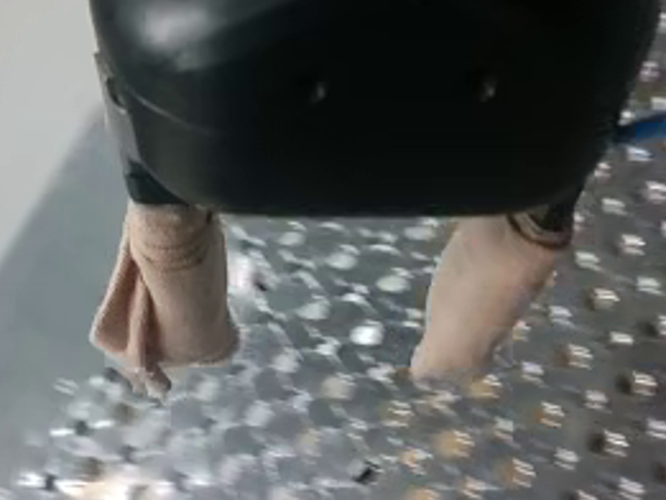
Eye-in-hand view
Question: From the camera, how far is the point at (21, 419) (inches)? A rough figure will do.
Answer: approx. 10 inches

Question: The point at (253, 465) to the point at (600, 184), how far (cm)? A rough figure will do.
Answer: approx. 14 centimetres

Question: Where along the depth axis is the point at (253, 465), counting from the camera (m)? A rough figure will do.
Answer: approx. 0.24 metres

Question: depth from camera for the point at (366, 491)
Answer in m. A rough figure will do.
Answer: approx. 0.24 metres

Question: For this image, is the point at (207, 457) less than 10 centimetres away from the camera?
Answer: no

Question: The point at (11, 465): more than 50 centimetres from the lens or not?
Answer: no

